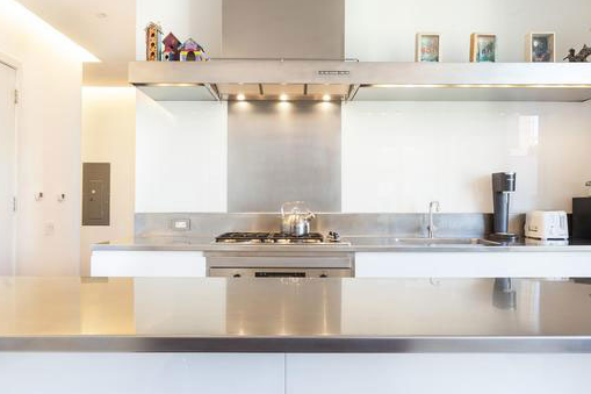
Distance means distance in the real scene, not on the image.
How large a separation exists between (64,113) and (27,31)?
0.89 m

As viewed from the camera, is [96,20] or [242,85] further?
[96,20]

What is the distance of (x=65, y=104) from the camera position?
4.56m

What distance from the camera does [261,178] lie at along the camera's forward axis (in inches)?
121

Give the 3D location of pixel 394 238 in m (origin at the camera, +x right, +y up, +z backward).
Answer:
(0.63, -0.27, -2.97)

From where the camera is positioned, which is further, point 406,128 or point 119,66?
point 119,66

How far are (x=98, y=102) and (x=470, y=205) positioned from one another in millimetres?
4752

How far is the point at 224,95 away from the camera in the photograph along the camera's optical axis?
9.74 feet

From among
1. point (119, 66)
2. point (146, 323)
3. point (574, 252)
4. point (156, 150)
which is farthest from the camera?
point (119, 66)

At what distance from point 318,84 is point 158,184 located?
4.15 feet

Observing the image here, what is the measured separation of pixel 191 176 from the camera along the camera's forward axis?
3.06 metres

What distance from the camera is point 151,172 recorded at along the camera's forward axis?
3039 mm

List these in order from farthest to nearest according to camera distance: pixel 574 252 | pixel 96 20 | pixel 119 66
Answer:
pixel 119 66 → pixel 96 20 → pixel 574 252

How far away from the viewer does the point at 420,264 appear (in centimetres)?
247

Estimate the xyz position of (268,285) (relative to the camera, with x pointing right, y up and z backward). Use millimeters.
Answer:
(-72, -234, -1225)

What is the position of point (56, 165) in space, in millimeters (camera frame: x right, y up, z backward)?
(-2332, 305, -4446)

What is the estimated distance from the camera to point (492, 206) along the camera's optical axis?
303 centimetres

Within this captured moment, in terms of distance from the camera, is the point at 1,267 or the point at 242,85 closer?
the point at 242,85

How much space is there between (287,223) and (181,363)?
6.68 ft

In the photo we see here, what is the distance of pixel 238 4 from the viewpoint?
9.05ft

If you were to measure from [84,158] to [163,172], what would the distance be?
10.9 feet

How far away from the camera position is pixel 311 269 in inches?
95.3

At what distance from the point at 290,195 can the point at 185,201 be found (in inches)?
27.6
